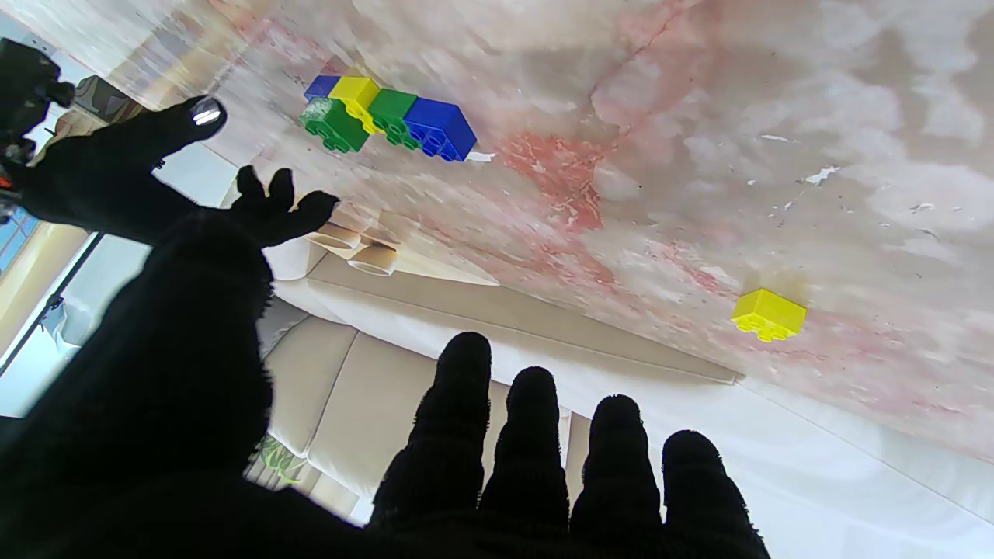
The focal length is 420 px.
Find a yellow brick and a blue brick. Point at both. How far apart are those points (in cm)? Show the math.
Yellow brick: pixel (357, 90), depth ~ 27.0 cm
Blue brick: pixel (436, 121), depth ~ 25.0 cm
Offset in the image plane ~ 6.0 cm
Depth offset = 27.0 - 25.0 = 2.0 cm
Straight-line distance = sqrt(offset in the image plane**2 + depth offset**2) = sqrt(6.0**2 + 2.0**2) = 6.3 cm
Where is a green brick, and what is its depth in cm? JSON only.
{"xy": [391, 103], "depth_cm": 26.5}
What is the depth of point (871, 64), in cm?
12.5
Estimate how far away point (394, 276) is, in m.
0.764
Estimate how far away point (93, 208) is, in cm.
26.2
